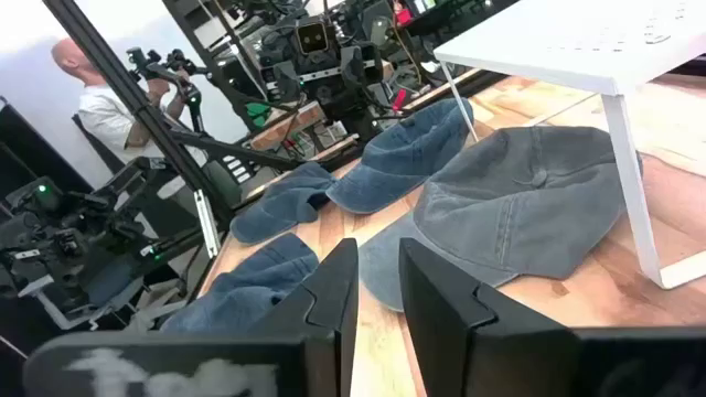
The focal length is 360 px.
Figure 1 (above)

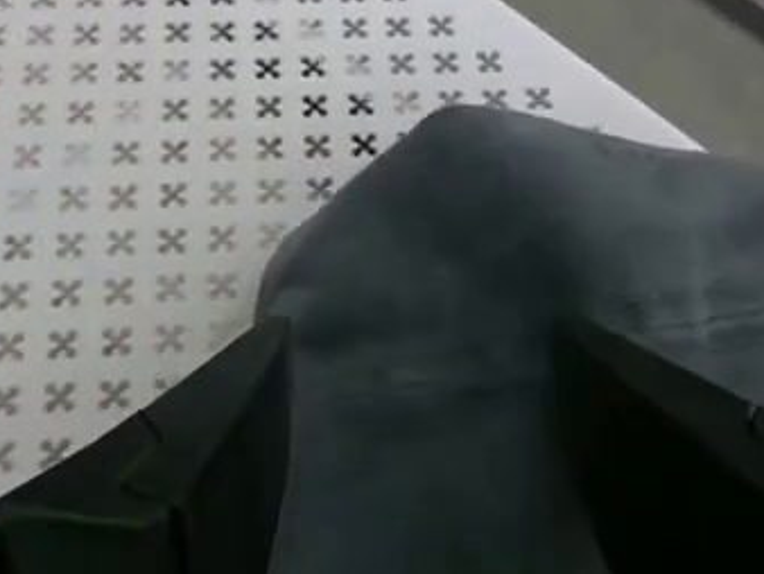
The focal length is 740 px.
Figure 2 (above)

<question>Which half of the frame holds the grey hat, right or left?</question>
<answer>right</answer>
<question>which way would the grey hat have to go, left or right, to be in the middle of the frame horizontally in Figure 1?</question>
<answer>left</answer>
